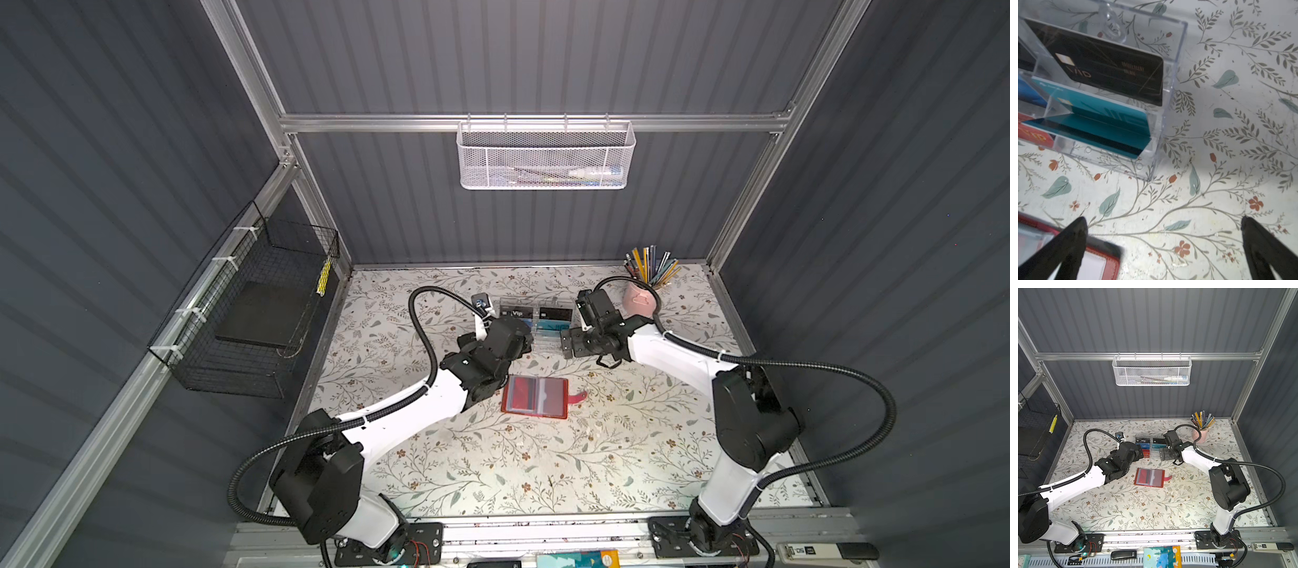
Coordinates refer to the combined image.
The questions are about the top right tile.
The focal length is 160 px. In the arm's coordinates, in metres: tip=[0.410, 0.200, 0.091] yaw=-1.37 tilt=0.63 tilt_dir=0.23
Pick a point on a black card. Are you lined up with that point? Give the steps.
Black card: pixel (1114, 70)
Where the gripper would land if lowered straight down: (1165, 198)
Offset right in the picture: about -0.034 m
Offset up in the picture: about 0.094 m
Picture right, in the arm's axes = (cos(yaw), sin(yaw)) = (cos(-1.37), sin(-1.37)) = (0.199, -0.980)
Picture up, in the arm's axes = (-sin(yaw), cos(yaw)) = (0.980, 0.199)
Move = offset right * picture right + offset up * picture up = -0.034 * (0.199, -0.980) + 0.094 * (0.980, 0.199) = (0.085, 0.052) m
New position = tip + move = (0.410, 0.200) + (0.085, 0.052) = (0.495, 0.252) m
Distance to move = sqrt(0.085^2 + 0.052^2) = 0.100 m
Lined up (within 0.02 m)? 0.100 >= 0.02, so no
